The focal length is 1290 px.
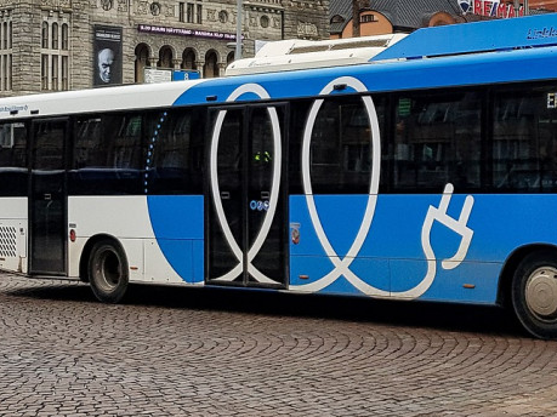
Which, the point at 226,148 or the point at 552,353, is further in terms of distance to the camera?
the point at 226,148

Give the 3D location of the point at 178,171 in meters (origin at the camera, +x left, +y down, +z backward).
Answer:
(1.16, -0.45, -15.82)

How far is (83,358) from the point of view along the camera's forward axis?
37.6 ft

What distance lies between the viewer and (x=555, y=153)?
11600mm

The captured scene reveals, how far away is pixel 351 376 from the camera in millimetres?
9856

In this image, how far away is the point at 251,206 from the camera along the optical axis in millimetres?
14808

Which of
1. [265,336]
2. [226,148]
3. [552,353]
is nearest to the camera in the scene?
[552,353]

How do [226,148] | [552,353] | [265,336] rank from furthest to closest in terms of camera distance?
[226,148] → [265,336] → [552,353]

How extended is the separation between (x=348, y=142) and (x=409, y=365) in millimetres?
3872

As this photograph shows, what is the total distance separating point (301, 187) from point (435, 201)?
1.99 metres

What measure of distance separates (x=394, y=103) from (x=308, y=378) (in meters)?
4.20

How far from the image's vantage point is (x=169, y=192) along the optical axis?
15985 millimetres

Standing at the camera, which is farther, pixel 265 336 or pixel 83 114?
pixel 83 114

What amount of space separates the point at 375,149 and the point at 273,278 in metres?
2.07

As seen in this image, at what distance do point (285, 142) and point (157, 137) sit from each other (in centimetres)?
231

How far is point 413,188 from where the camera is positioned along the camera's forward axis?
12946mm

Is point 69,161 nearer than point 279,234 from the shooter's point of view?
No

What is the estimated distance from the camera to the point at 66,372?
1058cm

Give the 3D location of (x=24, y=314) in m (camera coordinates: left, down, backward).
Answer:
(2.89, 1.22, -15.82)

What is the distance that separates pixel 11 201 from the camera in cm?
1859

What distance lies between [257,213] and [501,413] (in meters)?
7.03

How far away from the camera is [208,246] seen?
606 inches

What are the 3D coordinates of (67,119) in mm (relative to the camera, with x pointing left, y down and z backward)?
(2733, -1189, -17644)
